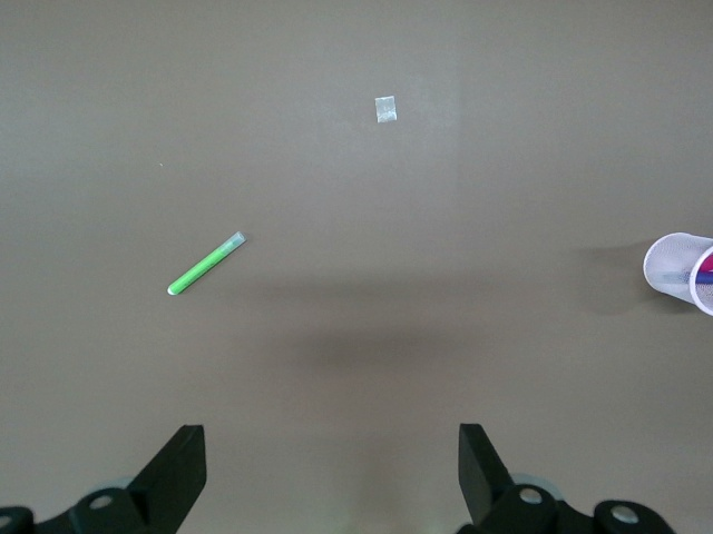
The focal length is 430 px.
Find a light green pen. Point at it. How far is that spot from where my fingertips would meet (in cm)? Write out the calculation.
Where the fingertips would meet: pixel (332, 434), depth ≈ 16.4 cm
Light green pen: pixel (218, 255), depth ≈ 58.2 cm
Forward = object depth - fingertip depth = 58.2 - 16.4 = 41.8 cm
Right of the fingertips ≈ -18.0 cm
Down from the fingertips ≈ -8.5 cm
Straight-line distance = √(forward² + right² + down²) = √(41.8² + (-18.0)² + (-8.5)²) = 46.3 cm
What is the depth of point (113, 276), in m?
0.60
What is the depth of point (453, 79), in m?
0.53
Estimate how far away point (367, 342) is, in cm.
60.5
